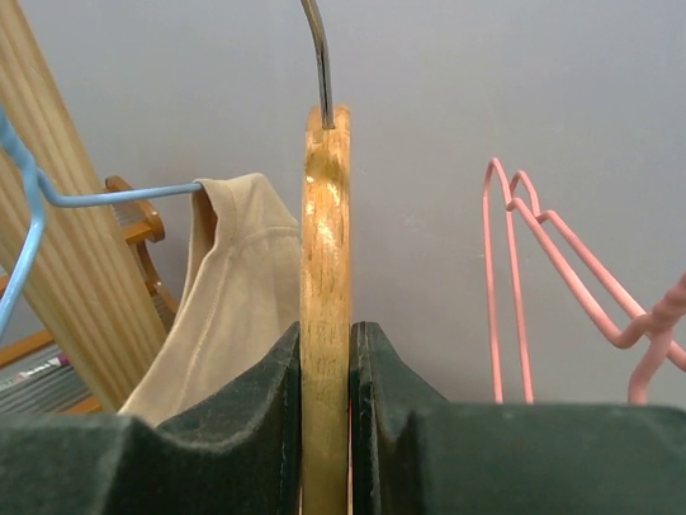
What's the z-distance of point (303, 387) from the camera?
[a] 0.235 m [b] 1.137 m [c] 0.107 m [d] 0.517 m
[c]
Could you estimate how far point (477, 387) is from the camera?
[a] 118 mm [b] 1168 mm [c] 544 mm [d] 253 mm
[c]
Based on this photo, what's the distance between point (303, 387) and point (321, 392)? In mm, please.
5 mm
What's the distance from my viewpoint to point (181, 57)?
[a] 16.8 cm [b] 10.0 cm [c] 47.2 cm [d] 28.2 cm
[c]
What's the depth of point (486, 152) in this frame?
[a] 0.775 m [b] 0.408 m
[b]
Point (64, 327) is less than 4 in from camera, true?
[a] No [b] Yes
[a]
